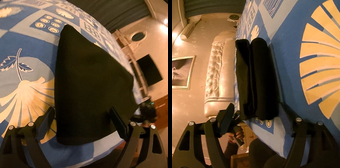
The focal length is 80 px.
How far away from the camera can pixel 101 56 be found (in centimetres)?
17.5

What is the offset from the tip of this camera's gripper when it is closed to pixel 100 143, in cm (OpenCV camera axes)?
(4.0, 8.8, 0.3)

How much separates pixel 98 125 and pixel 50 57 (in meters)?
0.148

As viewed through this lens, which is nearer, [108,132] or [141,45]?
[108,132]

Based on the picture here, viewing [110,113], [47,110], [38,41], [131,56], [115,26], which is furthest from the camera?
[115,26]

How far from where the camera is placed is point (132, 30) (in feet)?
7.414

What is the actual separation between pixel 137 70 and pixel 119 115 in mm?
2170

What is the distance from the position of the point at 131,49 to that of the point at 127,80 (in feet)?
8.637

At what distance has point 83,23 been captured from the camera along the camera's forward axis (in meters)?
0.429

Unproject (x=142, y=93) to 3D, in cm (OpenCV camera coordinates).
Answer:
(141.5, 20.5, 150.7)

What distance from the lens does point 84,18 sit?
1.772ft

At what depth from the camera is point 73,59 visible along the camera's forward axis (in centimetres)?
12.9

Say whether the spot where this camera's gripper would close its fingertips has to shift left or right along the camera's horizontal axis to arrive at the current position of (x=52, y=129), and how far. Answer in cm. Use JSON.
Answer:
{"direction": "left", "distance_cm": 3.9}

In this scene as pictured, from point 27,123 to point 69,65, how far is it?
101 mm

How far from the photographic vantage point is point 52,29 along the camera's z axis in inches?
7.06

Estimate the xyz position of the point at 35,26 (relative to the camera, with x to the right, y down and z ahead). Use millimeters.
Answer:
(-129, -157, 142)

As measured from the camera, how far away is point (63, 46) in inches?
5.25

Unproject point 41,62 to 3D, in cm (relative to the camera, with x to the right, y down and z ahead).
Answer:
(-7.4, -3.8, 12.1)

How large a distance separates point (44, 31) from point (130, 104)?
317mm

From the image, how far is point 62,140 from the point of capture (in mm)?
81

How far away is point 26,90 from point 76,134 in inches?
3.53

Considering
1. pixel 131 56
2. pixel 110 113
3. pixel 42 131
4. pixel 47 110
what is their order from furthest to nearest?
pixel 131 56 > pixel 110 113 > pixel 47 110 > pixel 42 131

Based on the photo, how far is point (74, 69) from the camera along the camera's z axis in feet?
0.406

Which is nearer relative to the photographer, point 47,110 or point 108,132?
point 47,110

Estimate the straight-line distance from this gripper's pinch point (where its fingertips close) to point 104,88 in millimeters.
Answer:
54

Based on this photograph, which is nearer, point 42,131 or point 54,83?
point 42,131

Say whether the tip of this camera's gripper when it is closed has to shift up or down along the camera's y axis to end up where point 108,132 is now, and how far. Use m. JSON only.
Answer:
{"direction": "down", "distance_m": 0.046}
